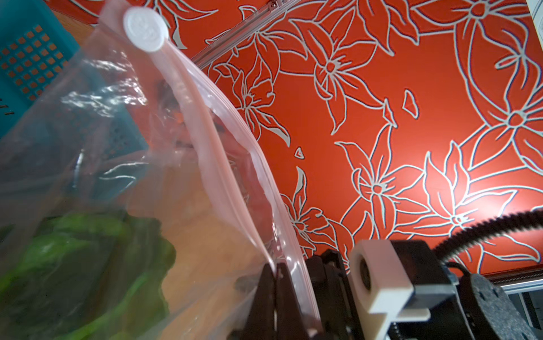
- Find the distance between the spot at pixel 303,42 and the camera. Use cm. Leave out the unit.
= 61.9
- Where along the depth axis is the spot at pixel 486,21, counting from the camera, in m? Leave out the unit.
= 0.491
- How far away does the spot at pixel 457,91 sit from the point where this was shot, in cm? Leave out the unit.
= 53.0
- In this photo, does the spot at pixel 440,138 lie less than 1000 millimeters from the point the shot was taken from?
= Yes.
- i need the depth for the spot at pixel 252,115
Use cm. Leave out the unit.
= 70.4
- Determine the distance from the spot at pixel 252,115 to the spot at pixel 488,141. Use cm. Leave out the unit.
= 71.2
